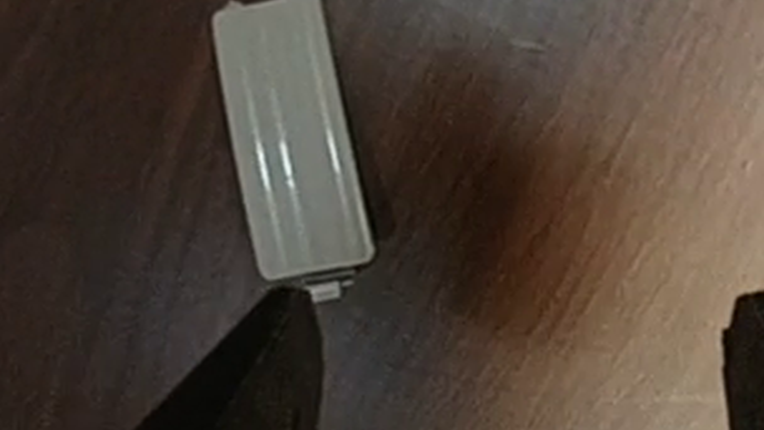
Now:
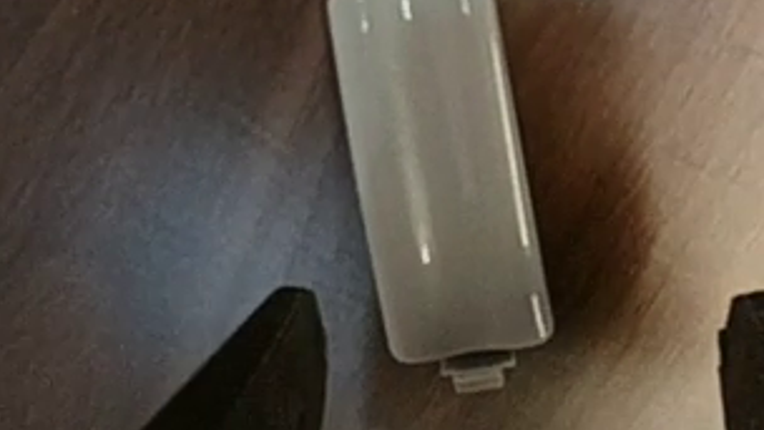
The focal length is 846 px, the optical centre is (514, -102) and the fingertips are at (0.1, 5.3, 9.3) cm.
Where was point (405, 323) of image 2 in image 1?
[270, 248]
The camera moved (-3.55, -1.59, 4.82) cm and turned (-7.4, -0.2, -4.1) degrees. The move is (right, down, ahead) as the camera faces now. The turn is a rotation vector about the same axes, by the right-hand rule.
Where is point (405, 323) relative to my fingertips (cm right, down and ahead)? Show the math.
Match in image 1: (270, 248)
Lens distortion: noticeable, but triangulation still works here
Without the rotation = (270, 248) rotated by (7.4, 0.2, 4.1) degrees = (264, 109)
Shift in y = 109 - 323 = -214 px
Pixels from centre = 109 - (-102) = 211 px
Depth = (focal length * move down - pixels from centre * move ahead) / shift = (846 * (-1.59) - 211 * 4.82) / (-214) = (-1345.14 - 1017.02) / (-214) = -2362.16 / (-214) = 11.0 cm
Right of the camera ≈ -1.6 cm
Down from the camera ≈ 6.0 cm
From the fingertips = (right, down, depth) - fingertips = (-1.6, 6.0, 11.0) - (0.1, 5.3, 9.3) = (-1.7, 0.7, 1.7) cm
Between the fingers? maybe
